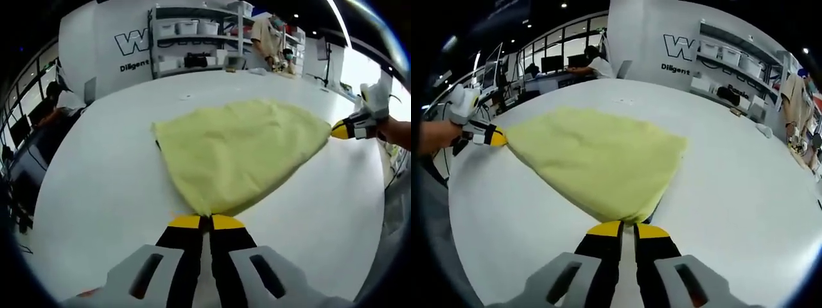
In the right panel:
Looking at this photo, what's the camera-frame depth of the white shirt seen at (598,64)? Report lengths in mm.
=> 1627
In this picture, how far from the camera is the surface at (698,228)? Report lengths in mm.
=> 122
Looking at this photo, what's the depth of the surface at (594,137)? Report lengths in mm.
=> 226
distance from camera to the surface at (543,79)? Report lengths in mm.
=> 1682
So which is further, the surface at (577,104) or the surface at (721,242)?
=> surface at (577,104)
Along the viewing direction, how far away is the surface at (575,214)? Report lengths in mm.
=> 132
